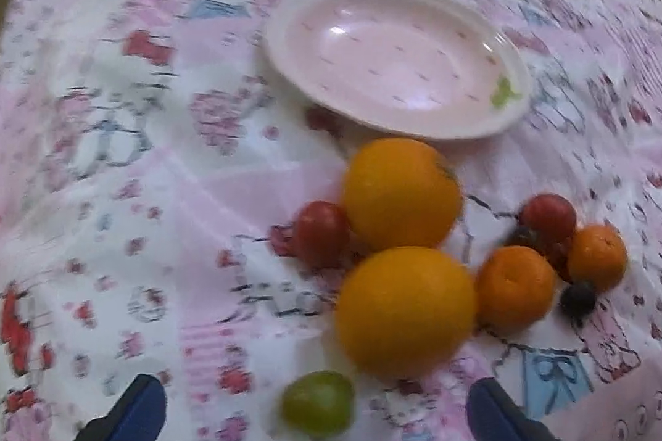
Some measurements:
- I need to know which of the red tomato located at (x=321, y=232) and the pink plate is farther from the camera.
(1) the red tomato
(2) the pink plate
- (2)
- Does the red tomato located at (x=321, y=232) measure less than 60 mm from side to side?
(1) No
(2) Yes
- (2)
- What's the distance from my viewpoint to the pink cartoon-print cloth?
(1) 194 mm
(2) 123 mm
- (1)
